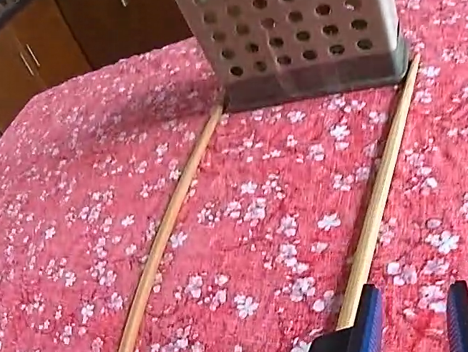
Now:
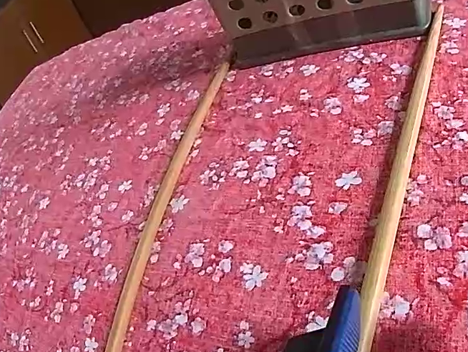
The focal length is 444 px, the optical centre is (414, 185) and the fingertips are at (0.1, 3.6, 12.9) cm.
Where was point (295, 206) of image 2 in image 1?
[282, 245]
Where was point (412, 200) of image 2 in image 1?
[384, 241]
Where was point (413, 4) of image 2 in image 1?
[390, 55]
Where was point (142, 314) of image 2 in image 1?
[147, 338]
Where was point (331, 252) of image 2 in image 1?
[313, 286]
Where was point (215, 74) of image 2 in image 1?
[209, 117]
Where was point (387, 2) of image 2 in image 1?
[366, 54]
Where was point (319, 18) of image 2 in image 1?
[304, 68]
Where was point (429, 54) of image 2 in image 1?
[404, 103]
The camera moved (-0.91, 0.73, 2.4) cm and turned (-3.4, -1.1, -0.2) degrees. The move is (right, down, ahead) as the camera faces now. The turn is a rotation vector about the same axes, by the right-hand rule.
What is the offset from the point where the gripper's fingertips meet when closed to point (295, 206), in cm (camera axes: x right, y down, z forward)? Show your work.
Match in image 1: (282, 245)
Lens distortion: too large to triangulate
Estimated depth ≈ 18.3 cm
Right of the camera = (x − centre x) × depth ÷ focal length = (295 − 414) × 18.3 ÷ 444 = -4.9 cm
Down from the camera = (y − centre y) × depth ÷ focal length = (206 − 185) × 18.3 ÷ 444 = 0.9 cm
Offset = (right, down, depth) − fingertips = (-4.9, 0.9, 18.3) − (0.1, 3.6, 12.9) = (-5.0, -2.7, 5.4) cm
Between the fingers? no
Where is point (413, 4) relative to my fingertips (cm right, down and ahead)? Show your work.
Match in image 1: (390, 55)
Lens distortion: too large to triangulate
Estimated depth ≈ 24.0 cm
Right of the camera ≈ -0.1 cm
Down from the camera ≈ -10.4 cm
Offset = (right, down, depth) − fingertips = (-0.1, -10.4, 24.0) − (0.1, 3.6, 12.9) = (-0.2, -14.0, 11.1) cm
Between the fingers? no
